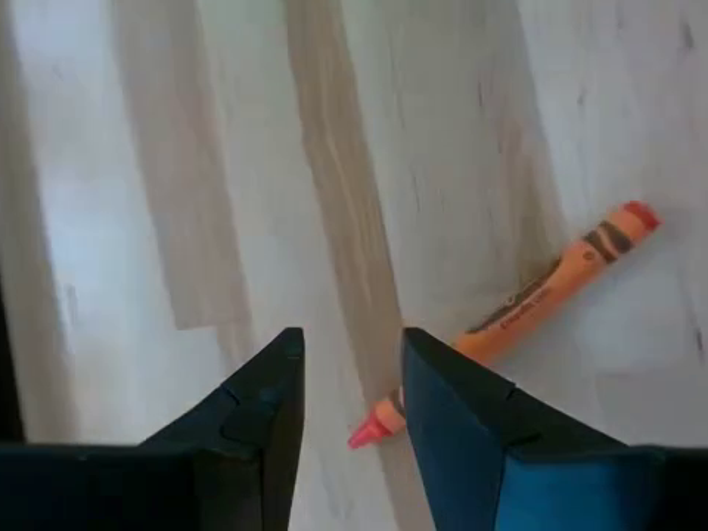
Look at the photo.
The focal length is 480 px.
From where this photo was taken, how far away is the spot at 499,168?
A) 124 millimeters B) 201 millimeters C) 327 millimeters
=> A)
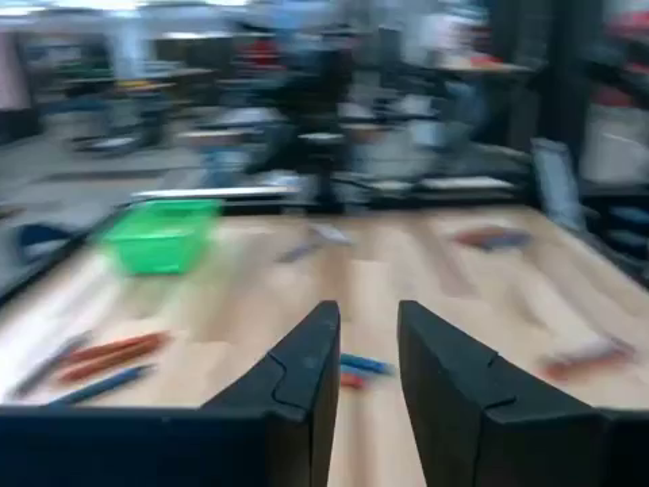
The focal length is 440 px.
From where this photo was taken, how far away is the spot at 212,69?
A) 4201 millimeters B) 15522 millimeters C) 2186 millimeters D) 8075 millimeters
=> A)
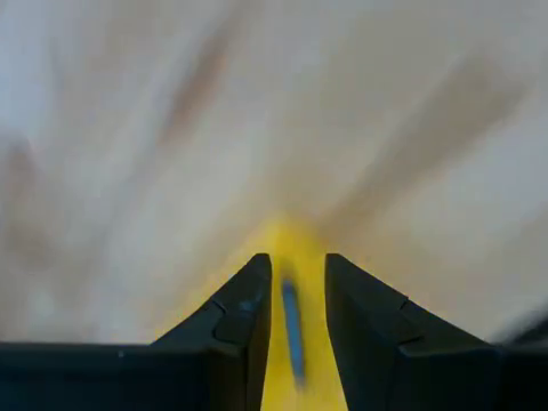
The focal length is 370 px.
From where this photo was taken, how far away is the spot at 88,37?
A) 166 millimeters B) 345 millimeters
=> A)
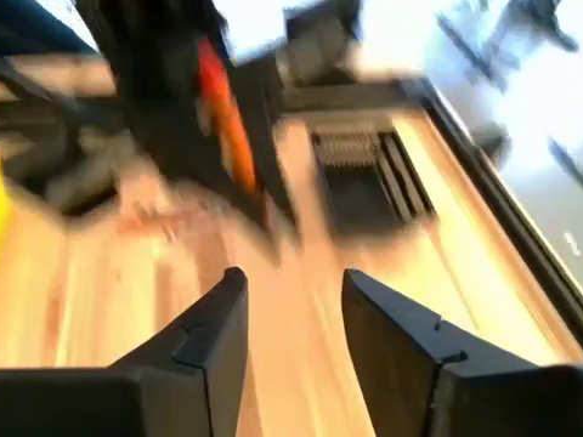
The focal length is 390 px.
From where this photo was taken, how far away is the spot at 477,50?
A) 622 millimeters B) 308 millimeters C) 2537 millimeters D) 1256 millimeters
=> C)
